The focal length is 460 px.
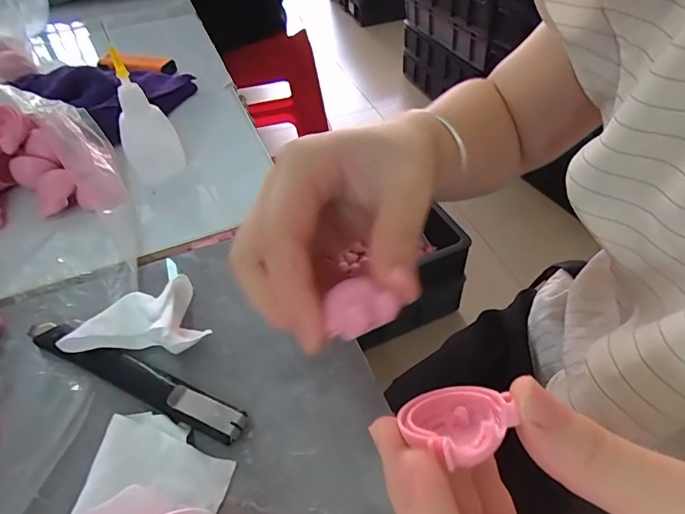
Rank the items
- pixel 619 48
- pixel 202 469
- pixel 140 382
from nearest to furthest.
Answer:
1. pixel 202 469
2. pixel 140 382
3. pixel 619 48

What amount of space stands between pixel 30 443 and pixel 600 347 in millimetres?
265

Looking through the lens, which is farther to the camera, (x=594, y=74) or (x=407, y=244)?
(x=594, y=74)

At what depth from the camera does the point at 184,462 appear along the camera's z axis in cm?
19.0

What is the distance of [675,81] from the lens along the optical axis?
19.2 cm

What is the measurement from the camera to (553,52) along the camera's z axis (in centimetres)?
31.8

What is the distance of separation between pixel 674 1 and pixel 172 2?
67.3 centimetres

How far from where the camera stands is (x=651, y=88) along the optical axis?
202 mm

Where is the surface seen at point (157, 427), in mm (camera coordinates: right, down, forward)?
(-80, 73, 198)

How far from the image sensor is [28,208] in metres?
0.308

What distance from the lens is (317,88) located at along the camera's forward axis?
1460 millimetres

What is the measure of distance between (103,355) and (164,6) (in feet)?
2.075

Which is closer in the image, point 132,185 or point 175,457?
point 175,457

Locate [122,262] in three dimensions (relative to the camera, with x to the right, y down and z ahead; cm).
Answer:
(-13.2, 0.4, 27.7)

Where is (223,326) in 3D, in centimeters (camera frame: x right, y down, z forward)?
(-6.3, 3.7, 24.1)

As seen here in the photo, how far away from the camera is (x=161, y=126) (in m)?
0.313

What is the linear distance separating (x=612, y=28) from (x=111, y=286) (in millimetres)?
309

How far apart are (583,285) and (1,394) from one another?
38.4 cm

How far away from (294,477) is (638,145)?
21.4 centimetres

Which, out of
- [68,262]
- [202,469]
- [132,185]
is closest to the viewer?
[202,469]

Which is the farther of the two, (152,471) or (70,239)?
(70,239)

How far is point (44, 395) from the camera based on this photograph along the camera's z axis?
0.219 meters

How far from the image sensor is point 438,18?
174.1 cm
